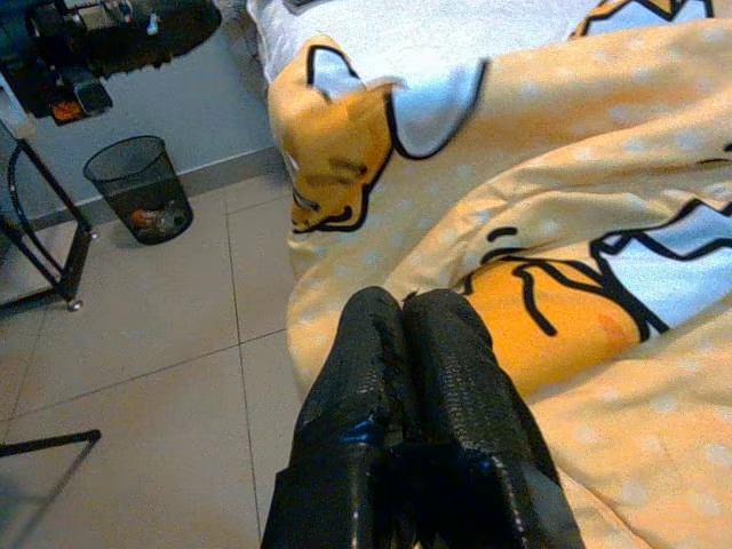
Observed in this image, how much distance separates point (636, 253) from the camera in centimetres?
25.4

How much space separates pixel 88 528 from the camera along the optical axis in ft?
2.730

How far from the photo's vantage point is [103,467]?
905mm

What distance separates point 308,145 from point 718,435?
268 millimetres

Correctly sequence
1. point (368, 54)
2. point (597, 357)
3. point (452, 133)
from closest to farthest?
point (597, 357) → point (452, 133) → point (368, 54)

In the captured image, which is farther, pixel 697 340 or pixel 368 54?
pixel 368 54

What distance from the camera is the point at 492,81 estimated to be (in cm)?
27.8

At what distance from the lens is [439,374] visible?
0.068 meters

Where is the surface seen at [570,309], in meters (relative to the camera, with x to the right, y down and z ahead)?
(0.109, 0.021, 0.241)

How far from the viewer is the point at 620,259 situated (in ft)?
0.834

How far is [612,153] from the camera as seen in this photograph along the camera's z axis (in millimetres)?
261

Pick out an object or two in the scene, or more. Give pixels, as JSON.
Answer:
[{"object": "mesh bin", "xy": [138, 189]}]

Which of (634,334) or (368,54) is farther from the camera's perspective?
(368,54)

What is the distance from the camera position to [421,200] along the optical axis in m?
0.320

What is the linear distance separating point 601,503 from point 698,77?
25.2cm

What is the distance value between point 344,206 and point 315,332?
0.099m

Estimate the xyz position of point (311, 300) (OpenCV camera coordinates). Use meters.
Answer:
(-0.042, 0.025, 0.370)

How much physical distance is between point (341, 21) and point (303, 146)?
60.5cm
